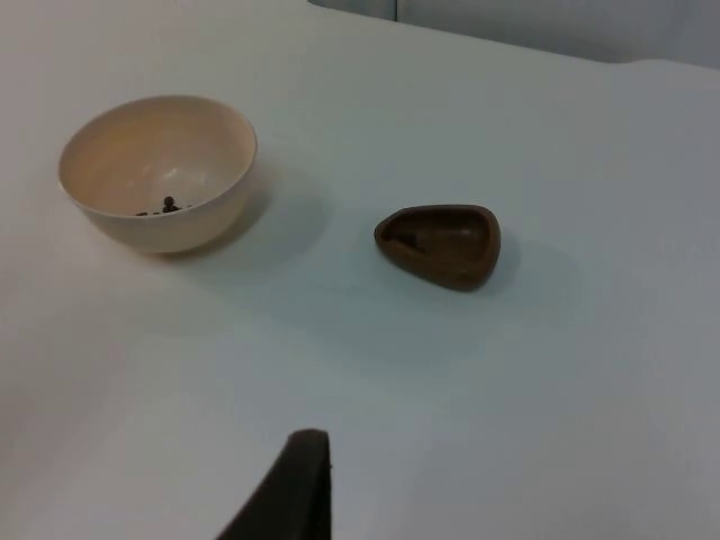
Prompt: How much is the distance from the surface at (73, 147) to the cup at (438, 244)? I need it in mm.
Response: Around 286 millimeters.

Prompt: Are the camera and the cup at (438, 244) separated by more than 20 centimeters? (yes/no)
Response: Yes.

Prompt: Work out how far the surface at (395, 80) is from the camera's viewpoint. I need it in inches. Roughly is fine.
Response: Around 27 inches.

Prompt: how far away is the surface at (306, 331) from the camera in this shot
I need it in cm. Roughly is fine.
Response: Around 48 centimeters.

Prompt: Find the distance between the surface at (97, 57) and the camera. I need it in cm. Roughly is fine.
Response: Around 73 centimeters.

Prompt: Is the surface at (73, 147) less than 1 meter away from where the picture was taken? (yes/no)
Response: Yes.

